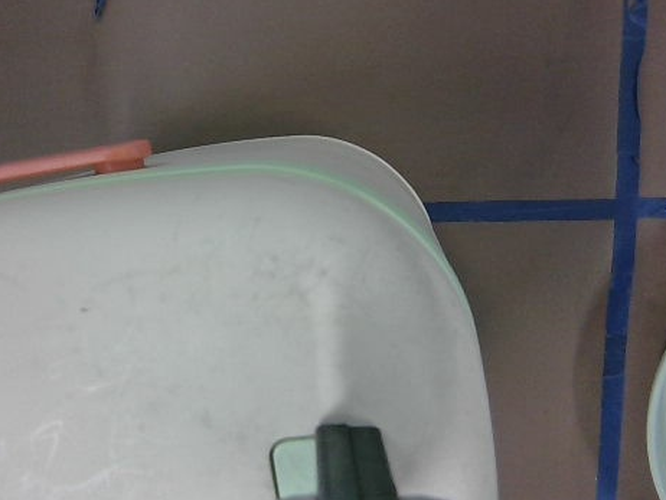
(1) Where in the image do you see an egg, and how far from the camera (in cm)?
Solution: I can't spot any egg.
(2) From the camera's point of view, how much farther is point column 610, row 257 than point column 454, row 486?
Solution: It's 16.2 centimetres farther away.
